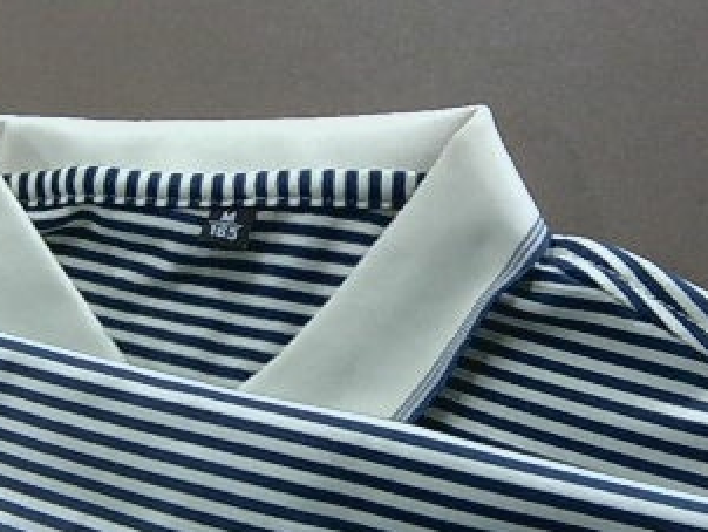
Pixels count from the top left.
camera-to-point (613, 78) distance	30.8cm
distance camera to point (434, 322)	23.7cm
point (643, 490) depth value	20.9cm
